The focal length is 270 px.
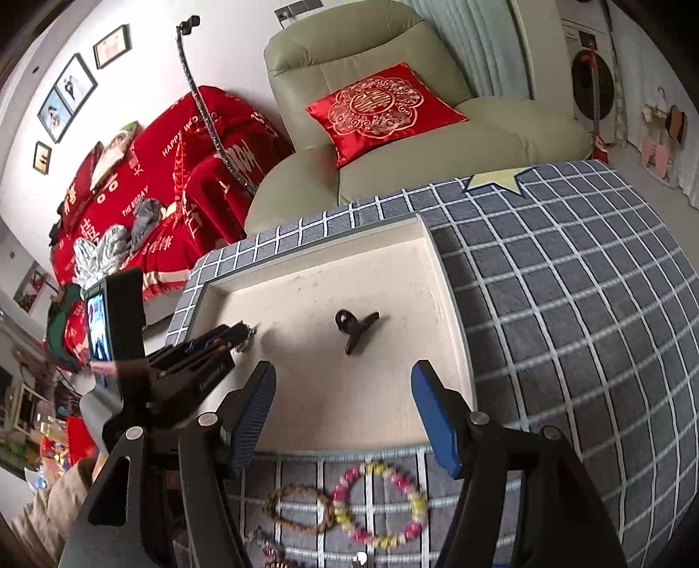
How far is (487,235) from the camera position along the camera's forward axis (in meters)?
0.25

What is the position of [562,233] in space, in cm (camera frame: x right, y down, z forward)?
(23.6, -7.0, 21.0)

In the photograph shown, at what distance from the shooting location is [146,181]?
1165mm

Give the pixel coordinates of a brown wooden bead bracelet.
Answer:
(299,509)

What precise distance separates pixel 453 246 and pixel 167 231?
114.4 cm

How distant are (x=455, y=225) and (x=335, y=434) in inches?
9.63

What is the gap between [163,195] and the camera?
1.22 metres

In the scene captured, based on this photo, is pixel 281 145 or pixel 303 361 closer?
pixel 303 361

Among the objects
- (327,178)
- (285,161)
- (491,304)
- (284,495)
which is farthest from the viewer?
(285,161)

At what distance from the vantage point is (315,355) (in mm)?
242

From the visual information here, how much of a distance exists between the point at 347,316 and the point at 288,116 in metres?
1.05

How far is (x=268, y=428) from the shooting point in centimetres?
21.5

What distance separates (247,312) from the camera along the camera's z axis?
313mm

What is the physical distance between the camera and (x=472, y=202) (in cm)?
28.5

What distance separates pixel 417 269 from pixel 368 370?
0.11 m

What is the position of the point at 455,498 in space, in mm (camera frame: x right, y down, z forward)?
(76, 136, 133)

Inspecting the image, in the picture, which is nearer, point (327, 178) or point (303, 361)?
point (303, 361)

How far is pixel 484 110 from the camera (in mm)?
587

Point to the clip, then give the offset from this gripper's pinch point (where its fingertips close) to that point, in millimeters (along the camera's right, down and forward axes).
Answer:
[354, 326], offset (9, -13, 97)
